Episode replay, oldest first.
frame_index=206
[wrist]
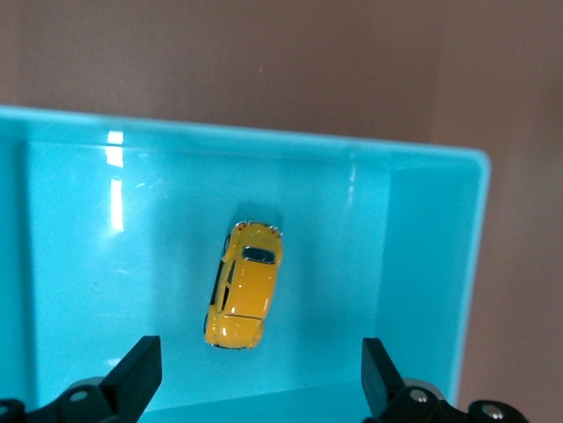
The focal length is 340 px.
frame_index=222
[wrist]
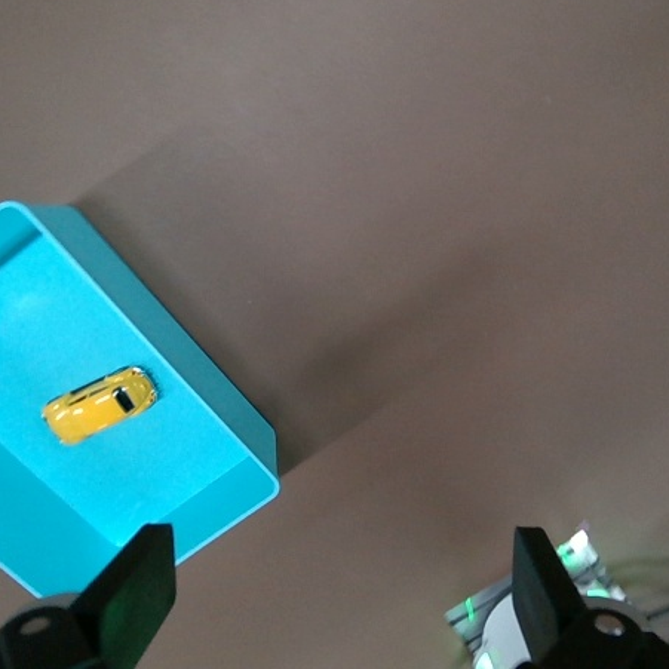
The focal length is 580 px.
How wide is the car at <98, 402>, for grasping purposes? 1.8 inches
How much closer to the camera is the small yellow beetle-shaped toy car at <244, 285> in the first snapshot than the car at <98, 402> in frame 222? 11.5 inches
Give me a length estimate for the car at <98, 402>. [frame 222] 4.2 inches
